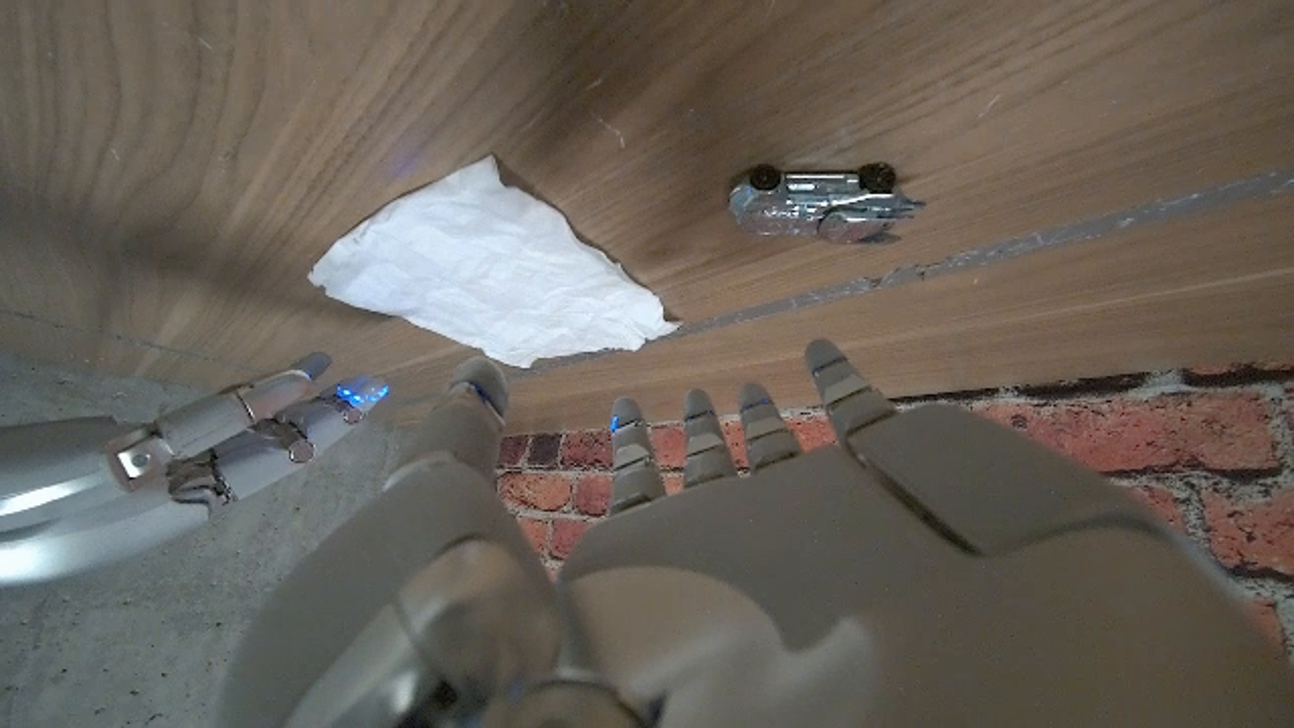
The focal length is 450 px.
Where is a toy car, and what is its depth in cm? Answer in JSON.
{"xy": [821, 199], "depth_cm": 18.4}
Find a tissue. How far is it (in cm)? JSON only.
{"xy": [486, 267], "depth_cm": 26.7}
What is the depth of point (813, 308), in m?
0.303
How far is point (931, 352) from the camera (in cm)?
36.2
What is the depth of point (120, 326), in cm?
41.9
